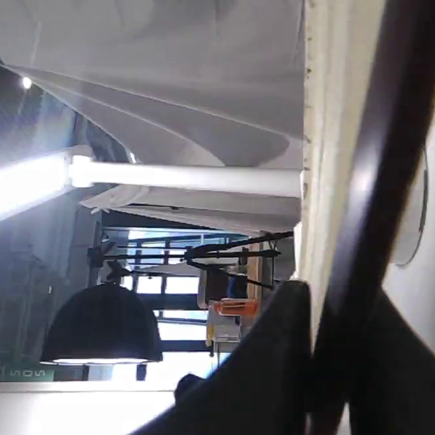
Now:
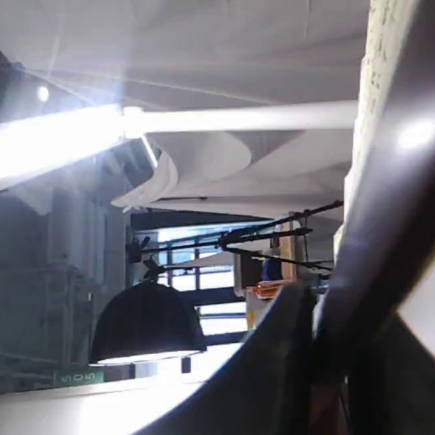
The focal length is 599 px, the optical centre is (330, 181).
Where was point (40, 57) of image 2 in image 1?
[21, 54]
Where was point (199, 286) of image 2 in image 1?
[165, 290]
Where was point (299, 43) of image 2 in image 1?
[286, 71]
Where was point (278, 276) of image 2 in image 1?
[243, 294]
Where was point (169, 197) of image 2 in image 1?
[140, 203]
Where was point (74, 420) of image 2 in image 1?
[25, 418]
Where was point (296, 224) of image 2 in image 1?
[265, 246]
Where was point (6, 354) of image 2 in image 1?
out of view
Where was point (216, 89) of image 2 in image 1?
[198, 105]
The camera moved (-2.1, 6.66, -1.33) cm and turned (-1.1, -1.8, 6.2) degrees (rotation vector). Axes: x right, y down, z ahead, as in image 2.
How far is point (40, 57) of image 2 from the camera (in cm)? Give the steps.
Same point in image 1: (21, 54)
Lens distortion: small
With the camera's turn undone = (21, 54) rotated by (1.1, 1.8, -6.2) degrees = (31, 77)
Shift in y = 77 − 57 = 20 px
Pixels from centre = 77 − 181 = -104 px
Depth = (focal length × move down − pixels from centre × move ahead) / shift = (599 × 6.66 − (-104) × (-1.33)) / 20 = (3989.34 − 138.32) / 20 = 3851.02 / 20 = 192.6 cm
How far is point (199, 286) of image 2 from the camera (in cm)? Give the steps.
Same point in image 1: (165, 290)
Lens distortion: small
With the camera's turn undone = (165, 290) rotated by (1.1, 1.8, -6.2) degrees = (198, 293)
Shift in y = 293 − 286 = 7 px, too small to triangulate
Depth by eye ≈ 492.4 cm
